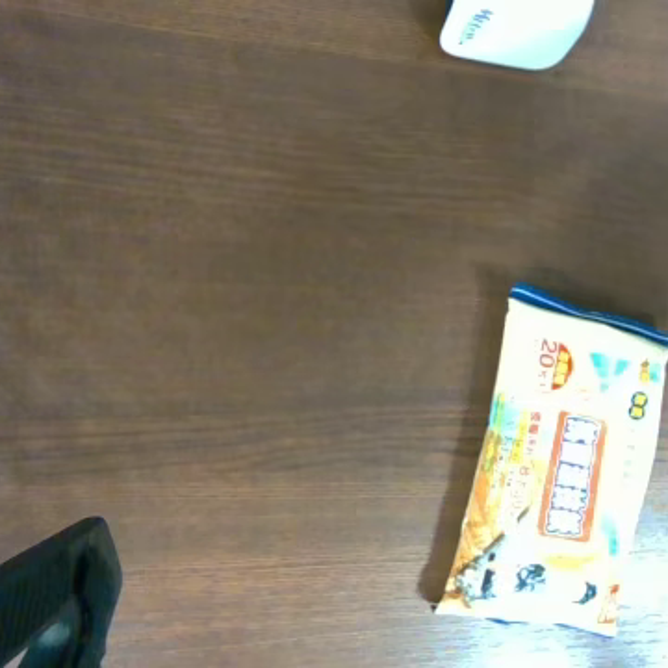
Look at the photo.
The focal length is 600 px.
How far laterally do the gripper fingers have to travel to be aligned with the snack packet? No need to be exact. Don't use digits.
eleven centimetres to the right
